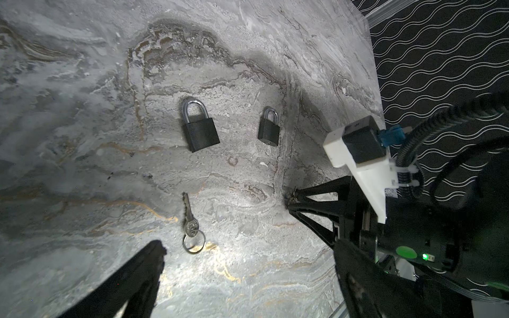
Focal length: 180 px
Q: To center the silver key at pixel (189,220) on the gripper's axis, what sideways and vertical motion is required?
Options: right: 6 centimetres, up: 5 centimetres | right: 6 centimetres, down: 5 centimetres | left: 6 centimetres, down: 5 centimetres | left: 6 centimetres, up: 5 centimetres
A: left: 6 centimetres, down: 5 centimetres
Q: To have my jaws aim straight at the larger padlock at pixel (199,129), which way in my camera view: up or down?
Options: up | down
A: up
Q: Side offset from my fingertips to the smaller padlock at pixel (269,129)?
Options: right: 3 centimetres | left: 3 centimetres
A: right: 3 centimetres
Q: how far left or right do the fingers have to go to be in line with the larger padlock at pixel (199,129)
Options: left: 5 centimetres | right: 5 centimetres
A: left: 5 centimetres
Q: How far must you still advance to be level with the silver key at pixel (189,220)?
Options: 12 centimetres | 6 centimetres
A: 6 centimetres
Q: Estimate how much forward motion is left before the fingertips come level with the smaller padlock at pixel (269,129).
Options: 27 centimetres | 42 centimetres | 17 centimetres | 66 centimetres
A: 17 centimetres
